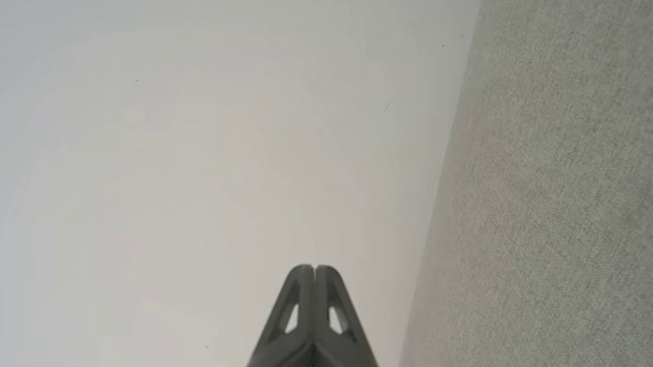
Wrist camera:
How far from the camera would you say the spot at pixel (x=115, y=355) is?
a: 1039 mm
b: 665 mm
b
How far from the camera would you say the spot at pixel (x=562, y=196) is?
a: 42 mm
b: 71 mm
c: 121 mm
d: 206 mm
d
How far from the camera would you say the spot at pixel (x=495, y=262) is?
a: 60 mm
b: 272 mm
c: 128 mm
d: 578 mm
b
How far from the camera would you say the spot at pixel (x=79, y=170) is?
a: 266 mm
b: 2415 mm
c: 1158 mm
d: 555 mm
d
How far from the camera would you say the spot at pixel (x=549, y=246) is?
a: 130 mm
b: 214 mm
b
How far from the camera would you say the spot at pixel (x=69, y=310) is?
a: 2914 mm
b: 1348 mm
c: 624 mm
d: 289 mm
c
Give me the depth of the spot at pixel (x=647, y=52).
a: 50 mm
b: 159 mm
c: 89 mm
b
